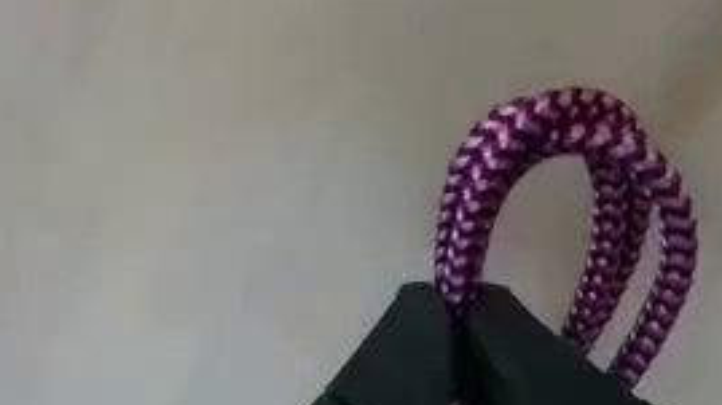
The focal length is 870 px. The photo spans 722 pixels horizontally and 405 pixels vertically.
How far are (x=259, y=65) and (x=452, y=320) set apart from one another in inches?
1.72

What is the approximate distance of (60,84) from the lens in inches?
4.63

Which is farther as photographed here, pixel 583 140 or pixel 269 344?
pixel 269 344

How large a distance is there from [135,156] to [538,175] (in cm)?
5.5

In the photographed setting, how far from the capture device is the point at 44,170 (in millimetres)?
123

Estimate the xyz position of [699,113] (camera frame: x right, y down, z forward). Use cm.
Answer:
(4.3, -1.1, 11.1)

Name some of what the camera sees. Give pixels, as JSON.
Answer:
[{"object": "purple braided cable", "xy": [613, 229]}]

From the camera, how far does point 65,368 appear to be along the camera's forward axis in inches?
5.32

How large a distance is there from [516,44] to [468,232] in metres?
0.027

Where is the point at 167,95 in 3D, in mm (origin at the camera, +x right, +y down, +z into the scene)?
(-26, -15, 117)

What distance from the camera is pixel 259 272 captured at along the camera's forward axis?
0.125 m

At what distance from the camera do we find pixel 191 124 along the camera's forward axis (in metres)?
0.118

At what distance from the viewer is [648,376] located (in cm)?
12.5

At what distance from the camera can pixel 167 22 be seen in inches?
4.45

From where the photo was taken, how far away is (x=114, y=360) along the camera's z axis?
134 mm

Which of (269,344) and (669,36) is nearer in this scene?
(669,36)

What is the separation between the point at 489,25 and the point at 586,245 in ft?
0.111
